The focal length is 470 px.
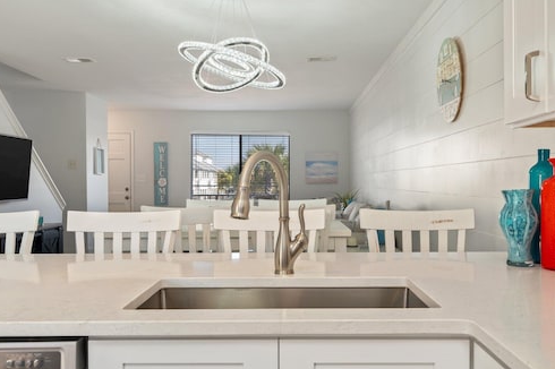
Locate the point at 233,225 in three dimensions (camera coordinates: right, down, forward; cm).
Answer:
(-18, 17, 189)

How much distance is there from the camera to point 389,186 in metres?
5.06

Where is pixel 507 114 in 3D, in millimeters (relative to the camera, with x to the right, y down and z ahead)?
(662, -200, 1388)

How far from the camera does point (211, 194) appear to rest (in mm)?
8633

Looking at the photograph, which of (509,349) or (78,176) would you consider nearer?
(509,349)

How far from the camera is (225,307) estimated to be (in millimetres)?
1324

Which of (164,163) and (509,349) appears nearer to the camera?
(509,349)

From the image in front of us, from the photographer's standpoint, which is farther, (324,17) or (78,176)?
(78,176)

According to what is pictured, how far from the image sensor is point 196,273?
54.4 inches

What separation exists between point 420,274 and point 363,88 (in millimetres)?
5575

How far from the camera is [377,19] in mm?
3812

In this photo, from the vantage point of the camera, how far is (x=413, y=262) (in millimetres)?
1514

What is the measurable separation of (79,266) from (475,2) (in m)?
2.46

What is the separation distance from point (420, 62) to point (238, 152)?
5.31m

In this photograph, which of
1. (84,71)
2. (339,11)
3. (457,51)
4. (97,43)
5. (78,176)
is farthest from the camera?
(78,176)

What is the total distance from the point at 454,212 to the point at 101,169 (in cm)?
653

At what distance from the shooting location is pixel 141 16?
3.70 metres

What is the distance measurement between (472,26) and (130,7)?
2378 mm

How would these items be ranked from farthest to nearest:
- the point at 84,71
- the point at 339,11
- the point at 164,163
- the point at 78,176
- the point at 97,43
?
1. the point at 164,163
2. the point at 78,176
3. the point at 84,71
4. the point at 97,43
5. the point at 339,11

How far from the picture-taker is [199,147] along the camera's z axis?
8651 millimetres

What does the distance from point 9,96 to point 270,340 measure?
23.1 ft

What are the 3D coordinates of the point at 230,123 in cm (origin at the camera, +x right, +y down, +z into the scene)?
(-87, -111, 865)

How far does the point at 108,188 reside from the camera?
8186 millimetres
